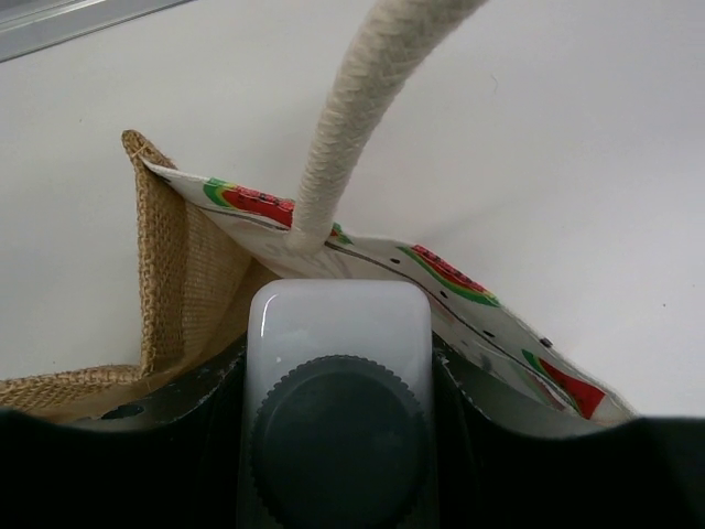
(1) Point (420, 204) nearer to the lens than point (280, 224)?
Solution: no
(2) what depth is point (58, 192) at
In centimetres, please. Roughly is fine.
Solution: The depth is 27 cm.
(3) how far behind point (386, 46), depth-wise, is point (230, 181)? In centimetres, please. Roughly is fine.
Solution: I'd say 23 cm.
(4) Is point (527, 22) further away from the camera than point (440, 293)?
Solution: yes
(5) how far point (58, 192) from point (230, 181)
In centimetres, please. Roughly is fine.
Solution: Roughly 11 cm.
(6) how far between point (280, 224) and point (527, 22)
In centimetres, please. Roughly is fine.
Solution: 30 cm or so.
